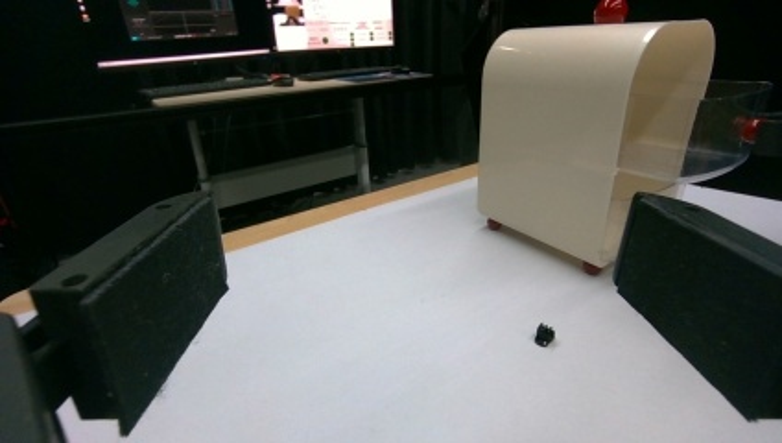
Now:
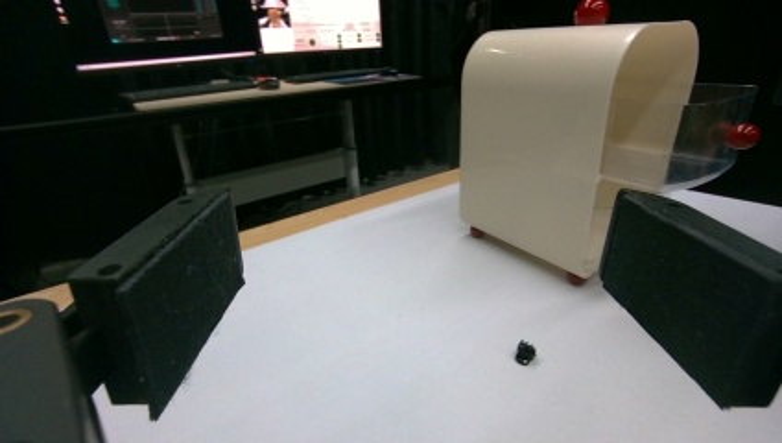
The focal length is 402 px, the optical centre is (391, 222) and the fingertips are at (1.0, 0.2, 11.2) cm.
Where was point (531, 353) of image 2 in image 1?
[550, 335]
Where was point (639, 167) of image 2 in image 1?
[655, 160]
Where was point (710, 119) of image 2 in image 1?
[726, 114]
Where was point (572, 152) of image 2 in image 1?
[590, 147]
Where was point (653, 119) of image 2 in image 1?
[670, 113]
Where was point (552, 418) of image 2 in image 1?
[572, 394]
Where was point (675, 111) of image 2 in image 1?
[692, 106]
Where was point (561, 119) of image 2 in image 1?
[580, 114]
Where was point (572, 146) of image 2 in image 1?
[590, 141]
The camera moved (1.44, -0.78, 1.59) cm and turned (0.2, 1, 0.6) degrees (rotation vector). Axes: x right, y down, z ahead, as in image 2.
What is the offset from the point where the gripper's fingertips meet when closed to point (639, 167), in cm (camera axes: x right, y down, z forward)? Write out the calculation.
Match in image 1: (655, 160)
Lens distortion: small
With the camera's turn undone = (655, 160) rotated by (-0.2, -1, -0.6) degrees = (644, 159)
Shift in y = 159 - 167 = -8 px, too small to triangulate
Estimated depth ≈ 28.1 cm
Right of the camera ≈ 17.5 cm
Down from the camera ≈ -3.9 cm
Offset = (right, down, depth) - fingertips = (17.5, -3.9, 28.1) - (1.0, 0.2, 11.2) = (16.5, -4.1, 16.9) cm
Would closing now pinch that exact spot? no
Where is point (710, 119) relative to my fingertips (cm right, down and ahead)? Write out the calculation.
Match in image 1: (726, 114)
Lens distortion: small
With the camera's turn undone = (726, 114) rotated by (-0.2, -1, -0.6) degrees = (713, 114)
Shift in y = 114 - 119 = -5 px, too small to triangulate
Estimated depth ≈ 25.9 cm
Right of the camera ≈ 20.9 cm
Down from the camera ≈ -6.7 cm
Offset = (right, down, depth) - fingertips = (20.9, -6.7, 25.9) - (1.0, 0.2, 11.2) = (19.9, -6.9, 14.7) cm
Would closing now pinch that exact spot? no
